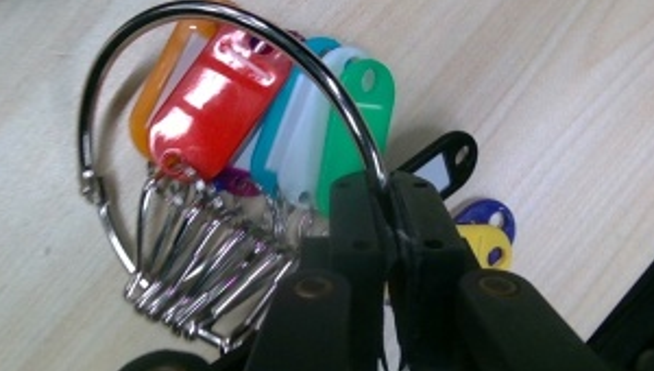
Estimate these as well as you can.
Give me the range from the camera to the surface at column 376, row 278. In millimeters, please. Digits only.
80

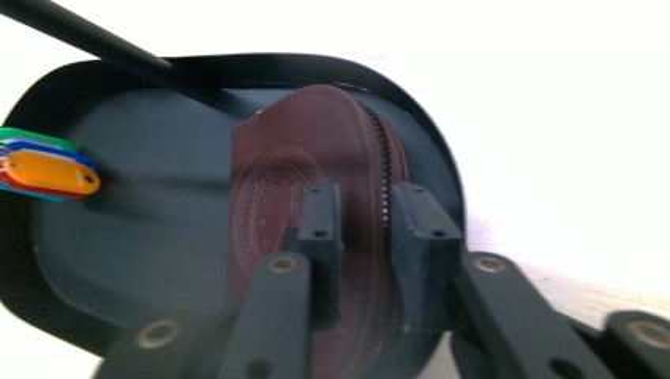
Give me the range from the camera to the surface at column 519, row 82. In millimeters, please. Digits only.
142

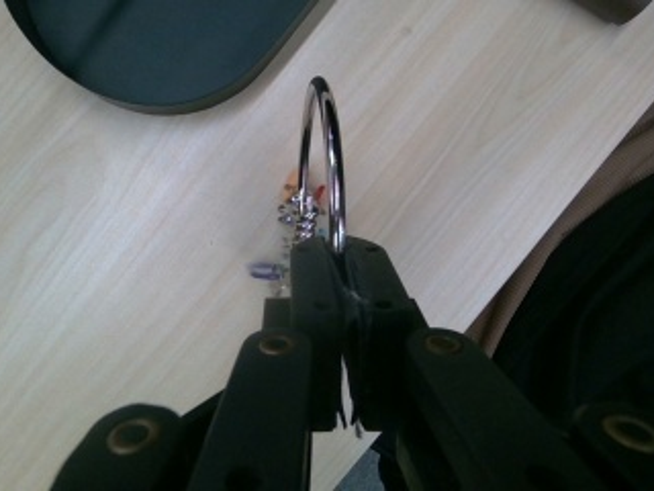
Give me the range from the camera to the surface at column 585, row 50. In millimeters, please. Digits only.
289

